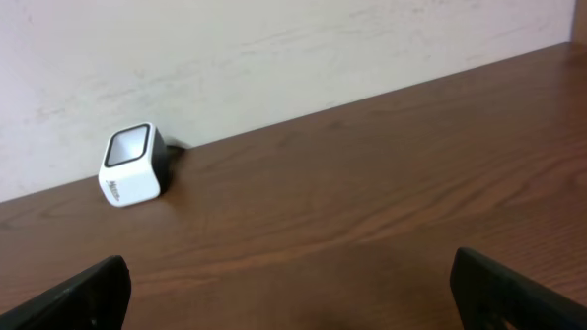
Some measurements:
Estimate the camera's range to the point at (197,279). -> 32.4 centimetres.
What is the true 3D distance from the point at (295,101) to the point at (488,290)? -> 53.0 centimetres.
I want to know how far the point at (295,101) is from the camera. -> 58.6 centimetres.
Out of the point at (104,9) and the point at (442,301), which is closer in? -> The point at (442,301).
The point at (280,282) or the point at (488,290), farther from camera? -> The point at (280,282).
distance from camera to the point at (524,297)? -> 6.8 centimetres.
